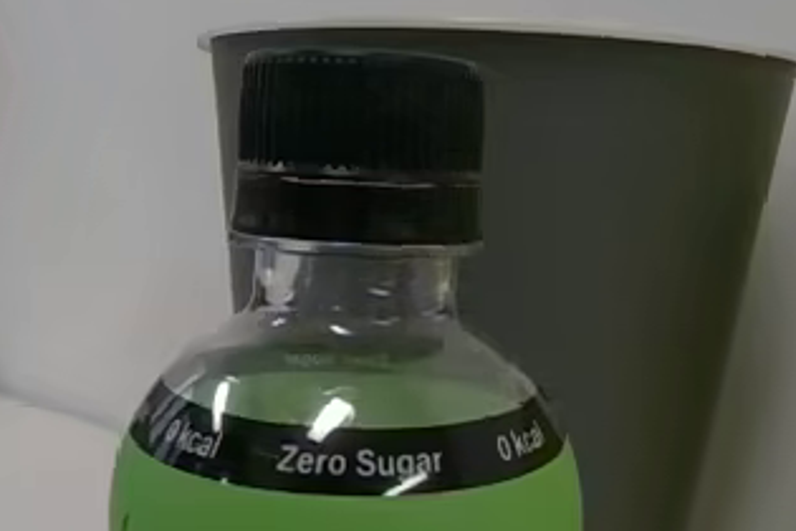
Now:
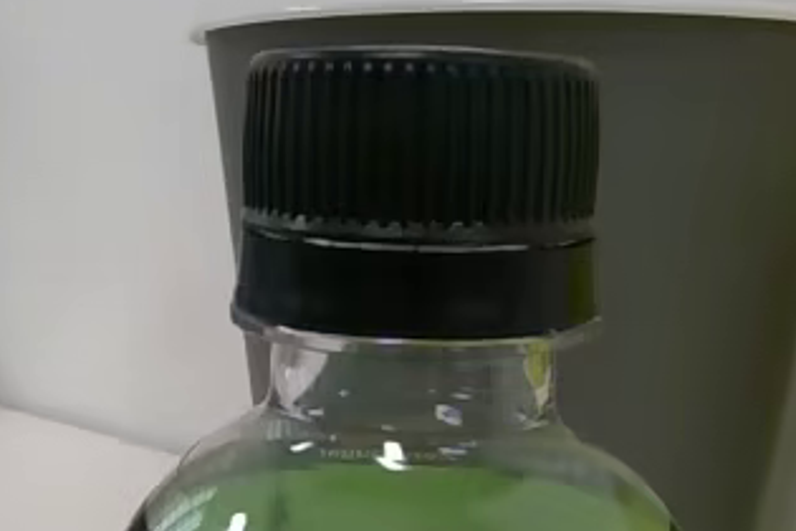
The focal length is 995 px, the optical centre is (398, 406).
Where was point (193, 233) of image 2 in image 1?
[187, 231]
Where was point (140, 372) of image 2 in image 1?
[130, 362]
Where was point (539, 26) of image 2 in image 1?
[509, 47]
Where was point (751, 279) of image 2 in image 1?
[689, 275]
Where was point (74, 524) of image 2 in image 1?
[65, 499]
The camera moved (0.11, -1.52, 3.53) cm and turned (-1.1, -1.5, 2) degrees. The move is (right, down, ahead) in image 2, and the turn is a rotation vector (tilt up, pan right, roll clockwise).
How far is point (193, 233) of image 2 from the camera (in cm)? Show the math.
In image 1: (187, 231)
Lens distortion: small
Corrected for the turn = (187, 231) rotated by (1.1, 1.5, -2) degrees = (207, 219)
Disparity in x = 207 − 193 = 14 px
Pixels from centre = 207 − 398 = -191 px
Depth = (focal length × move right − pixels from centre × move ahead) / disparity = (995 × 0.11 − (-191) × 3.53) / 14 = (109.45 − (-674.23)) / 14 = 783.68 / 14 = 56.0 cm
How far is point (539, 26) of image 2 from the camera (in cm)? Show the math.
In image 1: (509, 47)
Lens distortion: small
Corrected for the turn = (509, 47) rotated by (1.1, 1.5, -2) degrees = (523, 20)
Disparity in x = 523 − 539 = -16 px
Pixels from centre = 523 − 398 = 125 px
Depth = (focal length × move right − pixels from centre × move ahead) / disparity = (995 × 0.11 − 125 × 3.53) / (-16) = (109.45 − 441.25) / (-16) = -331.8 / (-16) = 20.7 cm
